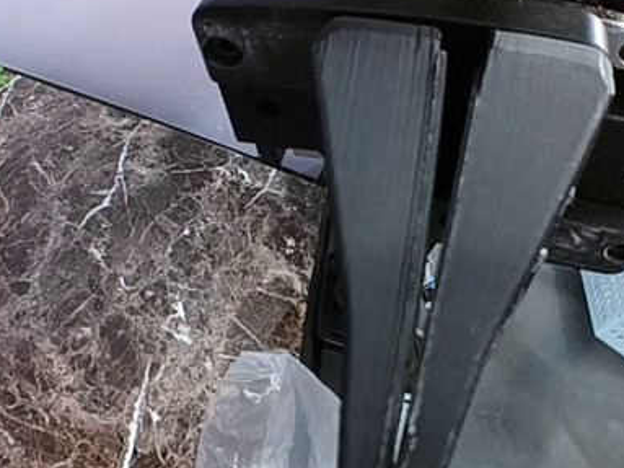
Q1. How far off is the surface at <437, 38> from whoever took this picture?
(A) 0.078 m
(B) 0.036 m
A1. (A)

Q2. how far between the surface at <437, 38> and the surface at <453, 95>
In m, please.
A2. 0.010 m

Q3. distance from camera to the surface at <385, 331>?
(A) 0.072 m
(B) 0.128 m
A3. (A)

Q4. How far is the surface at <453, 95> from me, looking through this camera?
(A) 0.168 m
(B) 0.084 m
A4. (B)

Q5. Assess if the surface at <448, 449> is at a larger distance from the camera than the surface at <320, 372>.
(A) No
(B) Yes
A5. (A)

